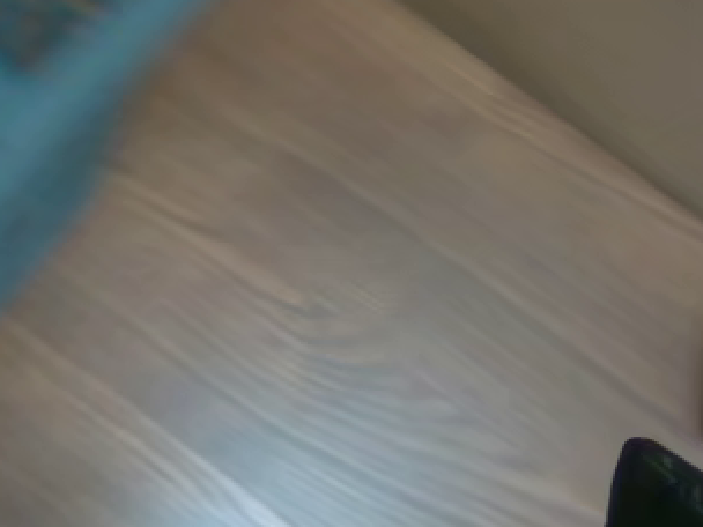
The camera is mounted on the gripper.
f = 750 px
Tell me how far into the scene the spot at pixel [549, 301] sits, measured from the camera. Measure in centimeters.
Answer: about 56.3 centimeters
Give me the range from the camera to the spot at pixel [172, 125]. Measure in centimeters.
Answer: about 50.4 centimeters
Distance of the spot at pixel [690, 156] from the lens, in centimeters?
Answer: about 59.3 centimeters
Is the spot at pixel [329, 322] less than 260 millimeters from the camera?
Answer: no
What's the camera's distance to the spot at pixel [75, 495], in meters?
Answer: about 0.419 meters
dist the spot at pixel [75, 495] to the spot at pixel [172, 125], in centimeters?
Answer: about 24.4 centimeters
